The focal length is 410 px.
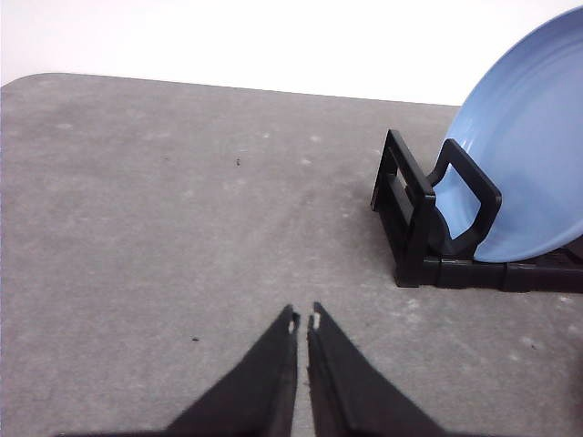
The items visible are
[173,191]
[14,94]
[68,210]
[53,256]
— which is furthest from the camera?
[14,94]

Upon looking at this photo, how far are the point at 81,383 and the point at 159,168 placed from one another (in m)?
0.255

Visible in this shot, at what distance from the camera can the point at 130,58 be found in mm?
671

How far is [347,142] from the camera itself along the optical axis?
0.547 metres

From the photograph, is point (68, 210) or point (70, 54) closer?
point (68, 210)

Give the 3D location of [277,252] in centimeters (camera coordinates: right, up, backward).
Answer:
(-2.1, -2.8, -33.3)

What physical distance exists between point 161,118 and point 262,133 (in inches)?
5.36

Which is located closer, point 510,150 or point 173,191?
point 510,150

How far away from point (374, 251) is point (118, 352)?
0.204 m

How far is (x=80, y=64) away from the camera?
674mm

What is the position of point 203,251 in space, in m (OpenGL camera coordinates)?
(-0.078, -0.027, -0.325)

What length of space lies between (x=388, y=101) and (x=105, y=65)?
0.473 metres

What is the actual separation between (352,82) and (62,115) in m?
0.437

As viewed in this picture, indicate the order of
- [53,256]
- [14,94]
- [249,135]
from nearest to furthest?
[53,256]
[249,135]
[14,94]

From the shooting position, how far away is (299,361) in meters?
0.113

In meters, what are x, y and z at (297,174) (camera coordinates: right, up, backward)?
(-0.007, 0.048, -0.454)

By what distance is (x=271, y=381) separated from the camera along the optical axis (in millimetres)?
82

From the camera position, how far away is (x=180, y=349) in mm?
246

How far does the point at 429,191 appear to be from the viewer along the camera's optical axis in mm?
277

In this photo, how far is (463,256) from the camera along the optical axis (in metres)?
0.310

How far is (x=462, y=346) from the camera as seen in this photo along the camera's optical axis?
0.270 meters

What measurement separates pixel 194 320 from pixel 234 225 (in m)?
0.111

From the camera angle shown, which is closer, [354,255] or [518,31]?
[354,255]
